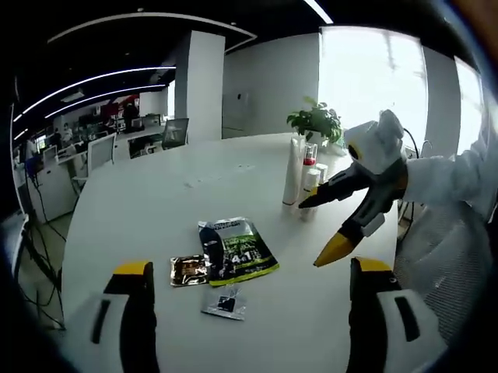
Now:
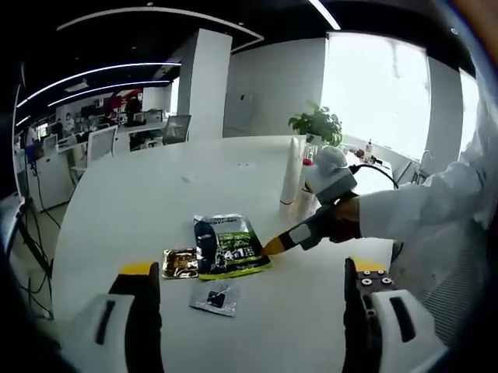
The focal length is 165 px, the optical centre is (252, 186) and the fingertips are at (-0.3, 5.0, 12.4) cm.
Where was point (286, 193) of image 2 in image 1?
[288, 193]
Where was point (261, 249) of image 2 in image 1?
[267, 251]
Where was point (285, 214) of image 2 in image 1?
[289, 214]
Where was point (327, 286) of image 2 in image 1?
[333, 286]
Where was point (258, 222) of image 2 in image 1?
[262, 224]
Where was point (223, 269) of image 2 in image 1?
[232, 274]
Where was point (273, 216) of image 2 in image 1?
[276, 217]
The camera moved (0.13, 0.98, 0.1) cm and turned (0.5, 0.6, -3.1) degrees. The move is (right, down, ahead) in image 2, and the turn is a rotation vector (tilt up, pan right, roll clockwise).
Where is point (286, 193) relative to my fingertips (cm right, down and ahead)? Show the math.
Same point in image 1: (288, 193)
Lens distortion: small
Without the rotation = (288, 193) rotated by (-0.5, -0.6, 3.1) degrees = (286, 196)
Parallax in y = 196 − 193 = 3 px, too small to triangulate
Depth by eye ≈ 35.7 cm
Right of the camera = (x − centre x) × depth ÷ focal length = (286 − 252) × 35.7 ÷ 165 = 7.4 cm
Down from the camera = (y − centre y) × depth ÷ focal length = (193 − 186) × 35.7 ÷ 165 = 1.5 cm
Offset = (right, down, depth) − fingertips = (7.4, 1.5, 35.7) − (-0.3, 5.0, 12.4) = (7.7, -3.5, 23.3) cm
Between the fingers? no
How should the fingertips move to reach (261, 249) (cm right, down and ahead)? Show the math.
Same point in image 1: (267, 251)
Lens distortion: small
Without the rotation = (267, 251) rotated by (-0.5, -0.6, 3.1) degrees = (262, 253)
Parallax in y = 253 − 249 = 4 px, too small to triangulate
Depth by eye ≈ 27.8 cm
Right of the camera ≈ 1.5 cm
Down from the camera ≈ 11.3 cm
Offset = (right, down, depth) − fingertips = (1.5, 11.3, 27.8) − (-0.3, 5.0, 12.4) = (1.8, 6.3, 15.4) cm
Between the fingers? no
